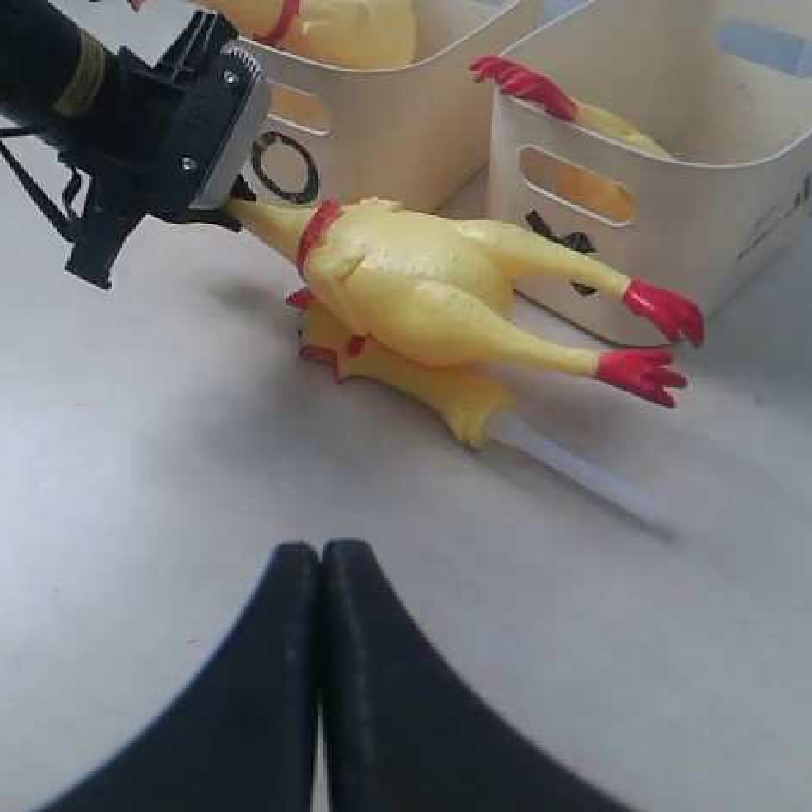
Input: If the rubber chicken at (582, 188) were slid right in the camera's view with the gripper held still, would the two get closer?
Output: No.
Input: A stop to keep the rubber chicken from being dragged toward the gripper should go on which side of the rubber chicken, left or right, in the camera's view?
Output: Left.
